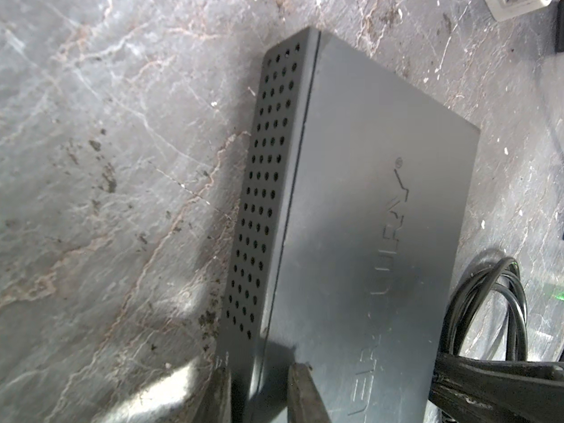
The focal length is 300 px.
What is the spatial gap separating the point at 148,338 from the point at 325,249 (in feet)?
0.203

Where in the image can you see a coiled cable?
(486, 305)

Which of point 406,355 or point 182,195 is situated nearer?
point 182,195

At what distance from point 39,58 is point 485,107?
0.731 ft

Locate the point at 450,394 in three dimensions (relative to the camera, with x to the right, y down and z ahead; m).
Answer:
(0.083, 0.085, 0.156)

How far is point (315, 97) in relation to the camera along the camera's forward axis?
0.287 ft

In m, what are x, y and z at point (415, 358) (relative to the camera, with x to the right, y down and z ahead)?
(0.057, 0.060, 0.135)

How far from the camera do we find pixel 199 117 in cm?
9.4

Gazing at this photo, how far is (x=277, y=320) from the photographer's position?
0.088 m

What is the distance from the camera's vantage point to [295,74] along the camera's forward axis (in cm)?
8.8

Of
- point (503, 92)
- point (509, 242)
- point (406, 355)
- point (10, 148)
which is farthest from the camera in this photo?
point (509, 242)

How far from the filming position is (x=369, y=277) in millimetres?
110

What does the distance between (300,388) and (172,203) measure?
0.205ft

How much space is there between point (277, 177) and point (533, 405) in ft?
0.469

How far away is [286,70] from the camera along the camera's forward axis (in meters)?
0.091

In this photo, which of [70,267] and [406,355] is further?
[406,355]

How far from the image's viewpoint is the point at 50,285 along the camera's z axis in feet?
0.249

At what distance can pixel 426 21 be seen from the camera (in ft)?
0.499
